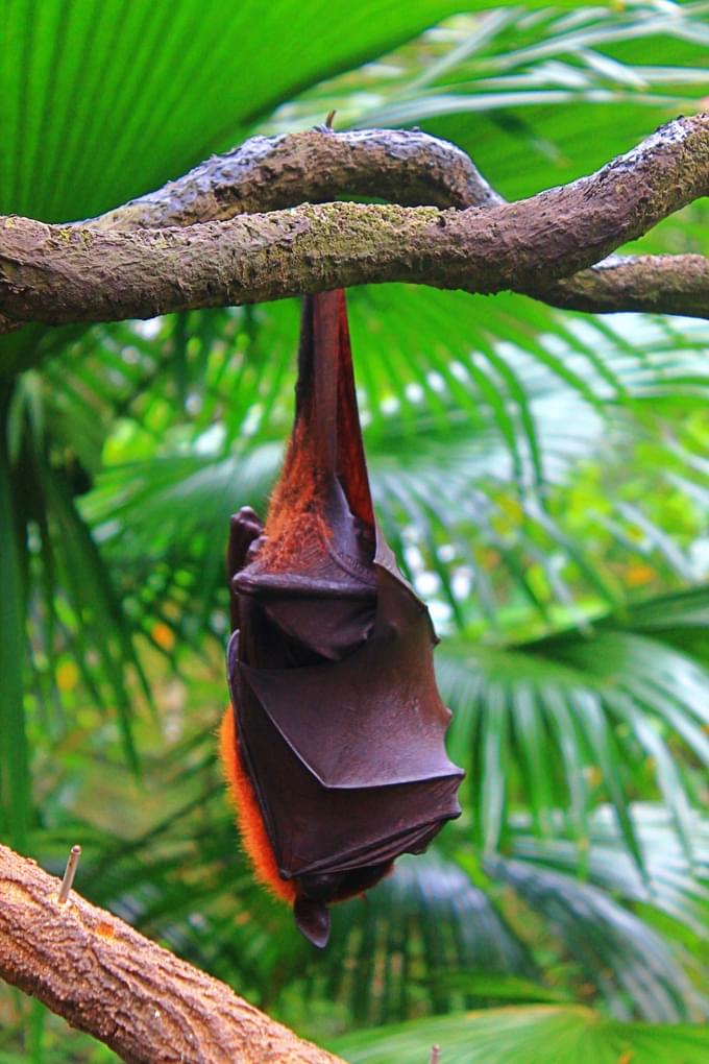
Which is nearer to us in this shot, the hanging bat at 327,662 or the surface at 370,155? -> the surface at 370,155
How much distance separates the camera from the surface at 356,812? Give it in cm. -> approx. 89.6 centimeters
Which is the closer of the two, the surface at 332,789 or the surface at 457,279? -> the surface at 457,279
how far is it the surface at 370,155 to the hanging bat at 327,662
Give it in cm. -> approx. 29.8 centimeters
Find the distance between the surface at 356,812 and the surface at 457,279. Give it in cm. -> approx. 33.3 centimeters
